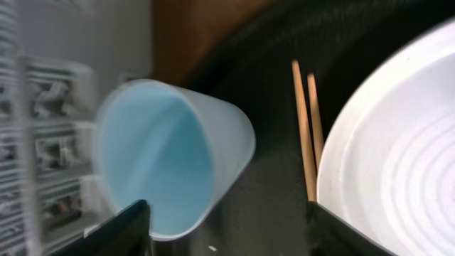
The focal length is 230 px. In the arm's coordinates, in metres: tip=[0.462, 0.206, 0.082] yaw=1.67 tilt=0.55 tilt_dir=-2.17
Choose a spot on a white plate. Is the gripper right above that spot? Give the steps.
White plate: at (398, 142)
Spot straight below the gripper: (275, 164)
Offset right in the image ≈ 0.076 m
Offset up in the image ≈ 0.023 m
Image right, in the arm's axes = (cos(yaw), sin(yaw)) = (cos(1.67), sin(1.67)) = (-0.099, 0.995)
Image up, in the arm's axes = (-sin(yaw), cos(yaw)) = (-0.995, -0.099)
Move = offset right · image right + offset up · image up = 0.076 · (-0.099, 0.995) + 0.023 · (-0.995, -0.099) = (-0.030, 0.073) m
Goal = tip + move = (0.462, 0.206) + (-0.030, 0.073) = (0.432, 0.279) m
Distance to move = √((-0.030)² + 0.073²) = 0.079 m
Lined up (within 0.02 m)? 0.079 ≥ 0.02, so no
